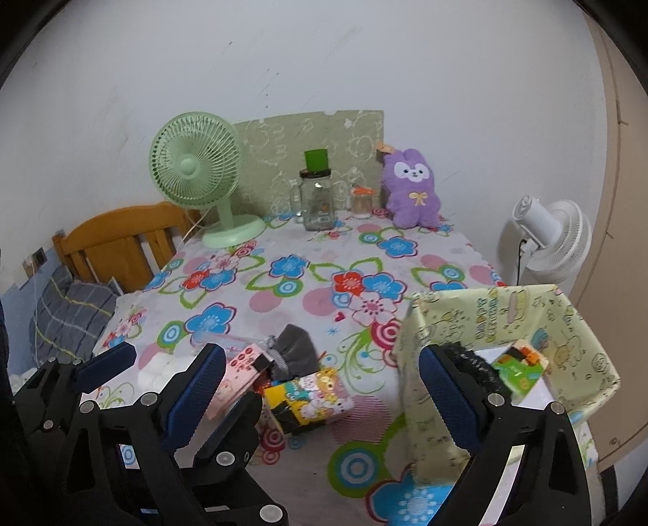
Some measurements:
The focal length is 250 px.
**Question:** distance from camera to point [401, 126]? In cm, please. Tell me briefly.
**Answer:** About 54.8 cm from the camera.

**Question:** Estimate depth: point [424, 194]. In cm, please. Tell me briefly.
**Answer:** Around 52.5 cm.

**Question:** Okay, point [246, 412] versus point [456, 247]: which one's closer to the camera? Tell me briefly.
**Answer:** Point [246, 412], it seems.

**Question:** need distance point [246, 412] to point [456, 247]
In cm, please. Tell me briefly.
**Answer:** Just about 50.3 cm.

